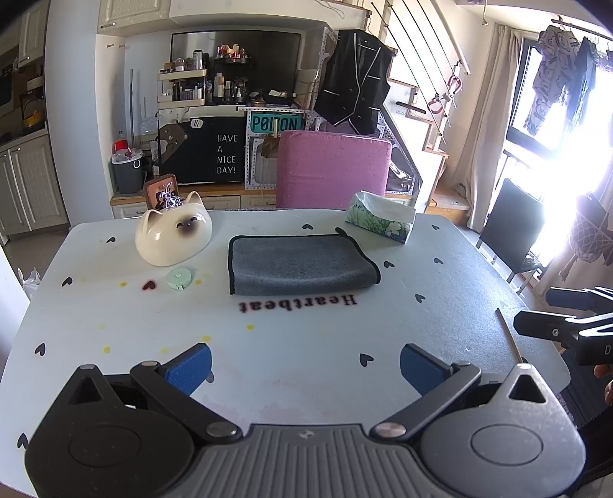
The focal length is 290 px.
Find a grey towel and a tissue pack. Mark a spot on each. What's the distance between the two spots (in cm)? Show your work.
Grey towel: at (301, 264), depth ≈ 58.9 cm
Tissue pack: at (381, 217), depth ≈ 68.9 cm
Difference across the image ≈ 23.7 cm
Depth difference = 68.9 − 58.9 = 10.0 cm
Straight-line distance = √(difference across the image² + depth difference²) = √(23.7² + 10.0²) = 25.7 cm
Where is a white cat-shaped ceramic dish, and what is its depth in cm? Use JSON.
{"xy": [174, 234], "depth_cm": 51.7}
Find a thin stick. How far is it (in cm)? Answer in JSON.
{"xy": [509, 334], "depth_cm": 51.9}
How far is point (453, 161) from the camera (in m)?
2.570
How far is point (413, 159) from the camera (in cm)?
201.7
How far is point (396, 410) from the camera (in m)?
0.381
